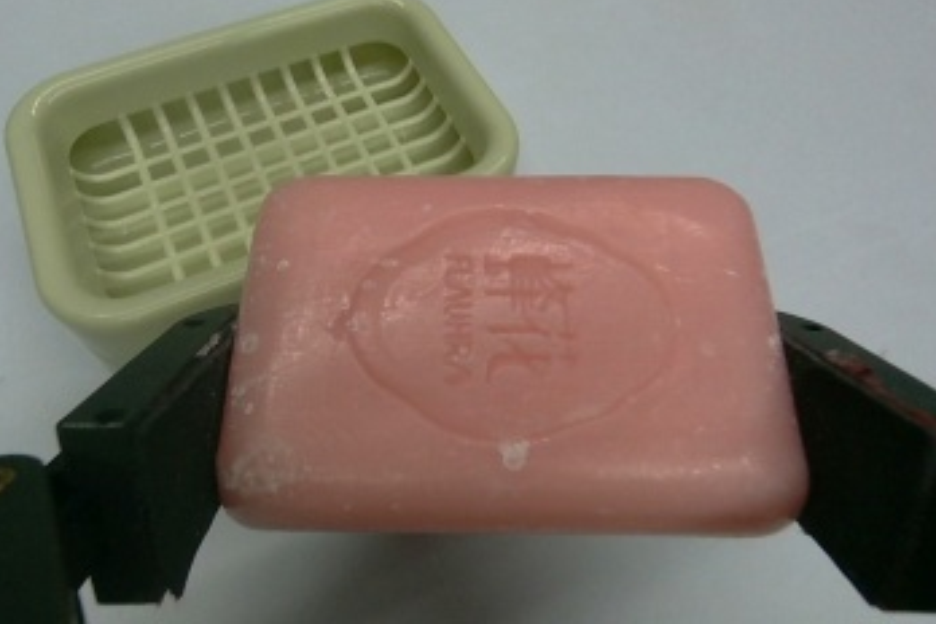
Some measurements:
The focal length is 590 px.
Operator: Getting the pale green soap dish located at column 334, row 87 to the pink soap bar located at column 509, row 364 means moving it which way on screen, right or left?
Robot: right
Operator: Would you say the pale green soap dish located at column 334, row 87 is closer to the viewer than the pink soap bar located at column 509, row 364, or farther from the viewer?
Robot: farther
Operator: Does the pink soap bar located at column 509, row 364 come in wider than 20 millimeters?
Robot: yes
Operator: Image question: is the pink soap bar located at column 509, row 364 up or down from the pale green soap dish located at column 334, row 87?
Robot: down
